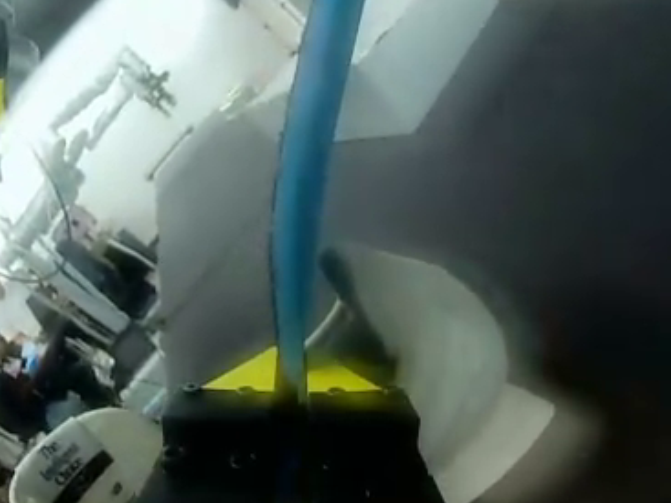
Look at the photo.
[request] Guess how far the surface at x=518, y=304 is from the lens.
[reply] Relative to the camera, the surface at x=518, y=304 sits at a depth of 201 millimeters.
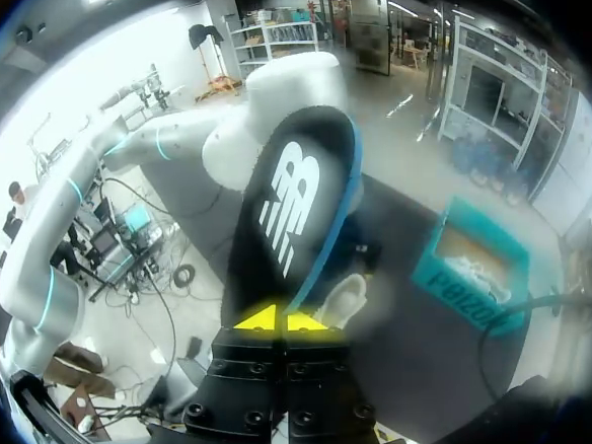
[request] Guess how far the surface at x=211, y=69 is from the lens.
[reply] Relative to the camera, the surface at x=211, y=69 sits at a depth of 3582 millimeters.
